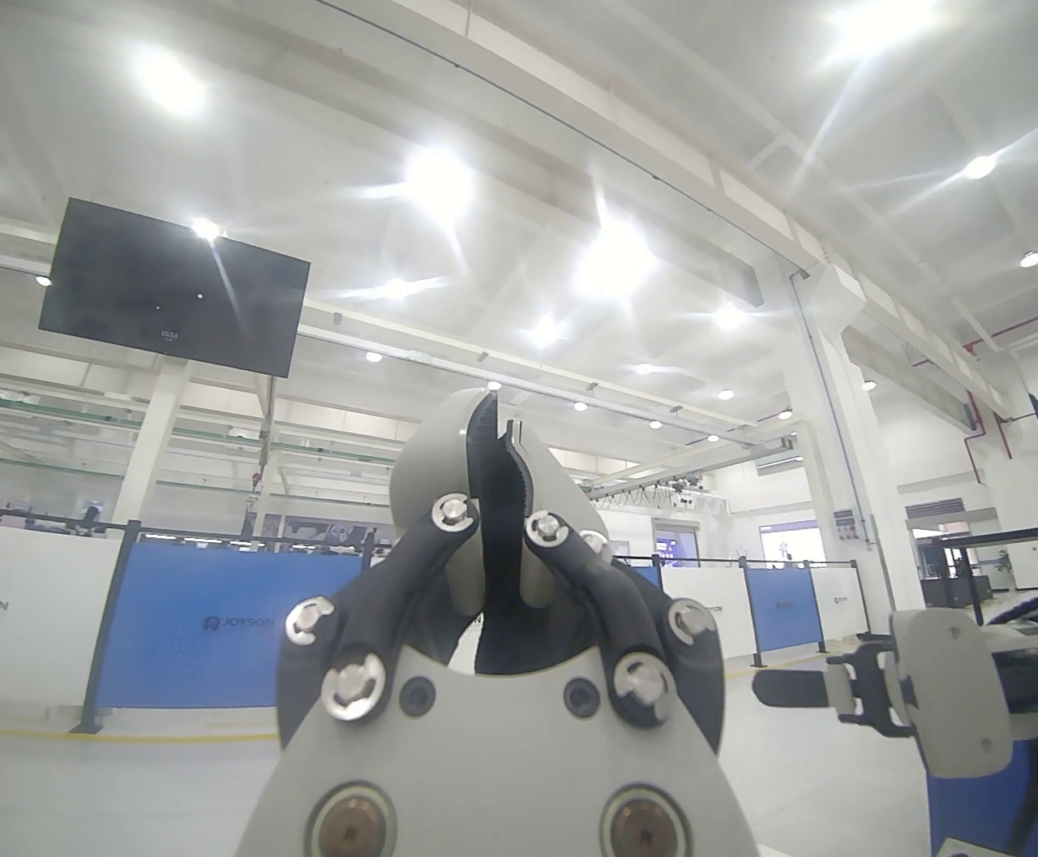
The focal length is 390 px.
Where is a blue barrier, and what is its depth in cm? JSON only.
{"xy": [199, 620], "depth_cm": 229.2}
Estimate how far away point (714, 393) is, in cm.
712.7
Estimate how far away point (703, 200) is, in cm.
421.9
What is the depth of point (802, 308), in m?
5.586
